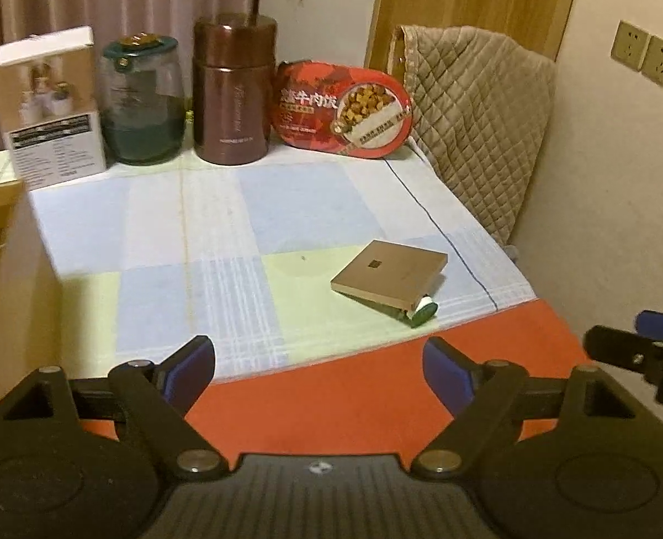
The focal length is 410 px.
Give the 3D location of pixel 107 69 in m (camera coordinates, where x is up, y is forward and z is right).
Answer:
(0.241, 0.406, -0.275)

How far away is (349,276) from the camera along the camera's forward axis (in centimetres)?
40.1

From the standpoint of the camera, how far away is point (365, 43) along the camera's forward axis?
629mm

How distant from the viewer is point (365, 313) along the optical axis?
386 millimetres

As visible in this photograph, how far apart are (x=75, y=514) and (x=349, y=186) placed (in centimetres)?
51.8

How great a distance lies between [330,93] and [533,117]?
49.7cm

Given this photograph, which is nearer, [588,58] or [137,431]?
[137,431]

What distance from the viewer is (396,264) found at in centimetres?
40.8

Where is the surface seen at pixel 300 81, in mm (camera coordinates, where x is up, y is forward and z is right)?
(266, 541, -43)

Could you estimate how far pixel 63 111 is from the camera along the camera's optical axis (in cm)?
39.5

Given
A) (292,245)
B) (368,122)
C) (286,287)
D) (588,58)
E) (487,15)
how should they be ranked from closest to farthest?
1. (286,287)
2. (292,245)
3. (368,122)
4. (487,15)
5. (588,58)

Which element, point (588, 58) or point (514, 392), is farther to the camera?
point (588, 58)

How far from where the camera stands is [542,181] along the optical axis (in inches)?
36.18

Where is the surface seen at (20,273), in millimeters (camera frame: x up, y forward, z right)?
(-7, 228, -217)

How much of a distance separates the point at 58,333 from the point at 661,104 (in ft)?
3.310

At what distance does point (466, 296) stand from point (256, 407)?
0.795 ft

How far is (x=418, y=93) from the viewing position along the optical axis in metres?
0.639

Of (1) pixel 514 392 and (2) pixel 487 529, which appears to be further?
(1) pixel 514 392

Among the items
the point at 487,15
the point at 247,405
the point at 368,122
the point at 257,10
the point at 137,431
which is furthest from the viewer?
the point at 257,10

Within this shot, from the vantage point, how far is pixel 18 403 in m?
0.068

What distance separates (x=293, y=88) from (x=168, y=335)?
1.279ft

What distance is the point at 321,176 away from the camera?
1.788ft

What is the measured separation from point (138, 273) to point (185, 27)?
1136mm
